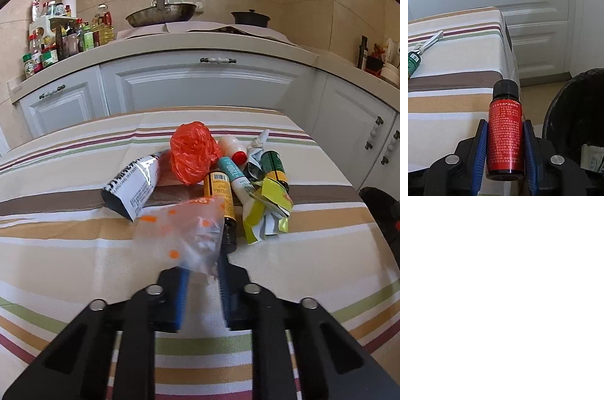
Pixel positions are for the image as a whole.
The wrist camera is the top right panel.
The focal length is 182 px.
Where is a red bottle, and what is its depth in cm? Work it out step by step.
Location: (505, 135)
Endpoints: (487, 130), (523, 129)
Span in pixels = √((523 - 487)² + (130 - 129)²) = 36 px
Real span ≈ 2.2 cm
Depth = focal length × real span / span in pixels = 182 × 2.2 / 36 = 11.1 cm
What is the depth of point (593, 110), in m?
0.327
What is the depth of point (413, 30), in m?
0.354
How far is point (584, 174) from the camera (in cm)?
6.5
